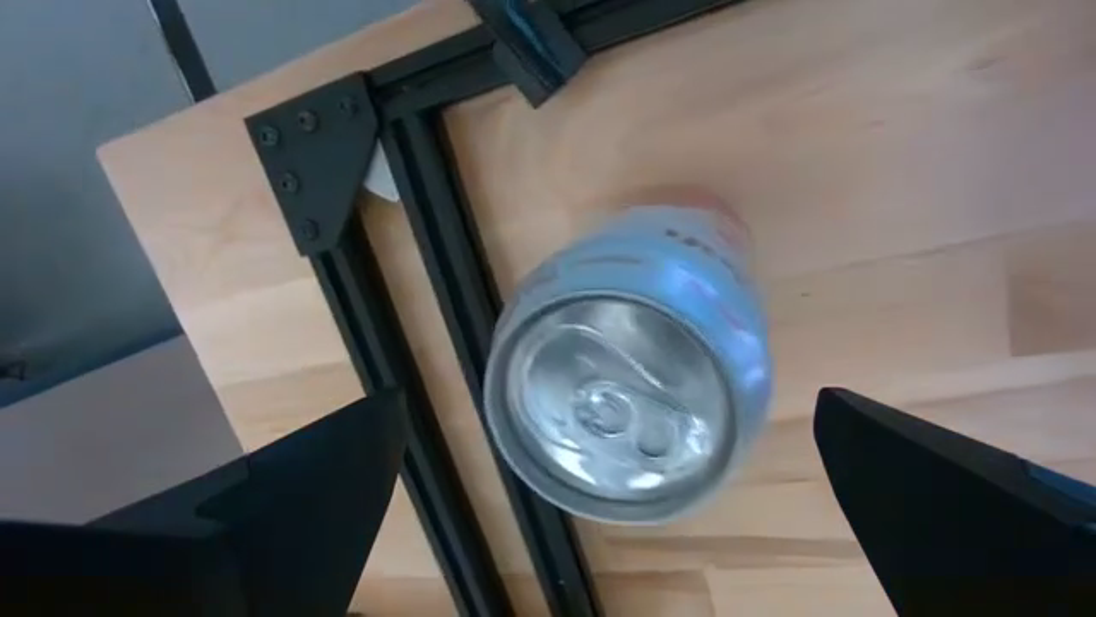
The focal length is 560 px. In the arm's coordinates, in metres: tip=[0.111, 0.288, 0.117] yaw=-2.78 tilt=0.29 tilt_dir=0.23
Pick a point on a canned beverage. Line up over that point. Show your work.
Canned beverage: pixel (629, 383)
Going straight down, the gripper lands at: (610, 396)
Error right in the image ≈ 0.003 m
Error up in the image ≈ 0.003 m
Image right, in the arm's axes = (cos(yaw), sin(yaw)) = (cos(-2.78), sin(-2.78)) = (-0.935, -0.354)
Image up, in the arm's axes = (-sin(yaw), cos(yaw)) = (0.354, -0.935)
Move = error right × image right + error up × image up = 0.003 × (-0.935, -0.354) + 0.003 × (0.354, -0.935) = (-0.002, -0.004) m
Goal = tip + move = (0.111, 0.288) + (-0.002, -0.004) = (0.109, 0.284) m
Distance to move = √((-0.002)² + (-0.004)²) = 0.004 m
Already lined up (within 0.02 m)? 0.004 < 0.02, so yes
